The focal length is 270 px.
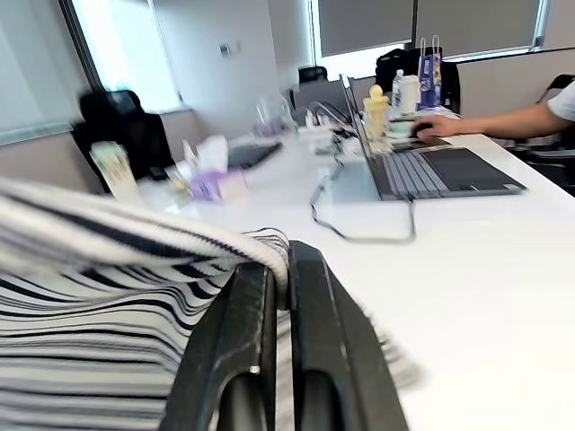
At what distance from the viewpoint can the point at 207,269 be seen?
8.2 centimetres

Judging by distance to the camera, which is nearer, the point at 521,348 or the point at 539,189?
the point at 521,348

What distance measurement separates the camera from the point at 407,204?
0.538 metres

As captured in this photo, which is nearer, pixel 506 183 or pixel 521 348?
pixel 521 348

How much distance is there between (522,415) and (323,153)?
902mm

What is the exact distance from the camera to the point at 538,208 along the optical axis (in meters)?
0.450

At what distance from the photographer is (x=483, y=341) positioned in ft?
0.854

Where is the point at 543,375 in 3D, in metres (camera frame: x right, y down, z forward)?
(0.215, 0.121, 0.224)

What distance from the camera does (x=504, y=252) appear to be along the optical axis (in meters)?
0.369

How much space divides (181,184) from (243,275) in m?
0.836

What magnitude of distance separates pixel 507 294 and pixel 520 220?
0.644 feet

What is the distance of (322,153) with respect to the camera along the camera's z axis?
1002 millimetres

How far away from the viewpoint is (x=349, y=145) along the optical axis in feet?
3.443

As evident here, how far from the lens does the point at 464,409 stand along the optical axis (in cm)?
21.4

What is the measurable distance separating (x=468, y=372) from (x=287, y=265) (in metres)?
0.255

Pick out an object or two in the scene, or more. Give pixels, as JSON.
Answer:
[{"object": "laptop", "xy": [440, 171]}, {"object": "shirt", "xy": [108, 268]}]

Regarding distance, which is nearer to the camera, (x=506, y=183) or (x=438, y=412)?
(x=438, y=412)

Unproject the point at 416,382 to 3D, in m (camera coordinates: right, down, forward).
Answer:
(0.114, 0.133, 0.238)
